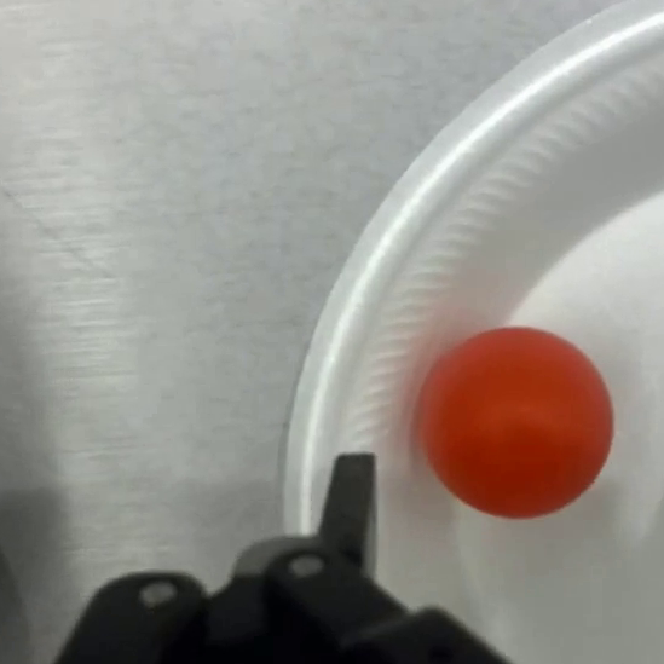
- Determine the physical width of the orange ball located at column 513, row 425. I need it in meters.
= 0.039
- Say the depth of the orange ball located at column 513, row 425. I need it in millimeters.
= 174
